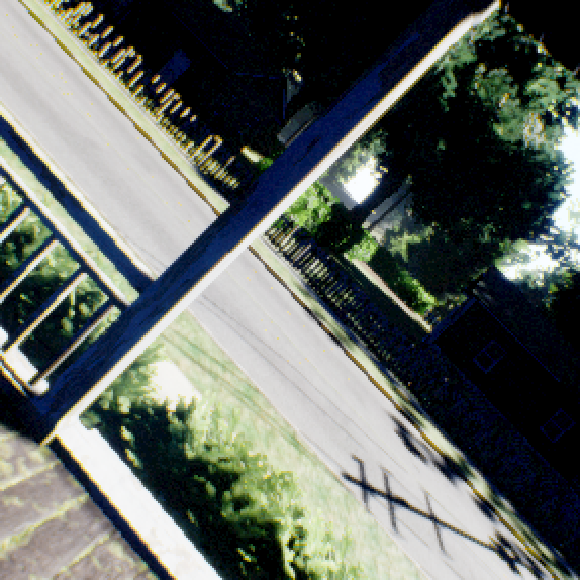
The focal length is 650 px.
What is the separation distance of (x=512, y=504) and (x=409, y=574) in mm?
13301

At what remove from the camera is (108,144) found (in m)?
15.4

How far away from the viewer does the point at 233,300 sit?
13590mm

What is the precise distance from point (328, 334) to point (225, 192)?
290 inches

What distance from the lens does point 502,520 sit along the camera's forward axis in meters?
18.0

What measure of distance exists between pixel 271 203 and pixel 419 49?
3.66 ft

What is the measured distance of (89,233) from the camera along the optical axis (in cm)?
376

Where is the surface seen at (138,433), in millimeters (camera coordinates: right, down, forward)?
(-1350, 1283, 6025)

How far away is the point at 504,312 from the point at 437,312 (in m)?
38.7

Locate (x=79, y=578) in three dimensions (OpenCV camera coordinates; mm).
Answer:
(-994, 1376, 3238)

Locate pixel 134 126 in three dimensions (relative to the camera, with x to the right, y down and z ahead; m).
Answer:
(-4.78, -5.15, 20.30)

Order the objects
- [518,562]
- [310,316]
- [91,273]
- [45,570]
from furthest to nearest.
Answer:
1. [310,316]
2. [518,562]
3. [91,273]
4. [45,570]

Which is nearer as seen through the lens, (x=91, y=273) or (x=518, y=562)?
(x=91, y=273)

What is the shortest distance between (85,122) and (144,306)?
13.1 m

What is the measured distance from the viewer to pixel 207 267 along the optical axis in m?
3.55

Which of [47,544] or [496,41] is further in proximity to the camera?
[496,41]

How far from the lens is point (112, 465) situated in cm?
397

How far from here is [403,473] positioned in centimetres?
1359

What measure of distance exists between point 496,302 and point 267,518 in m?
31.0

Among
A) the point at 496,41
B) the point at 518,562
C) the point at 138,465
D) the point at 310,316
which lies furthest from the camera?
the point at 496,41

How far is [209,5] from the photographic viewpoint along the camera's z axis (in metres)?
40.9

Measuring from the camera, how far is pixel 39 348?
6.08 metres

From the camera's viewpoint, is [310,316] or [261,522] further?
[310,316]
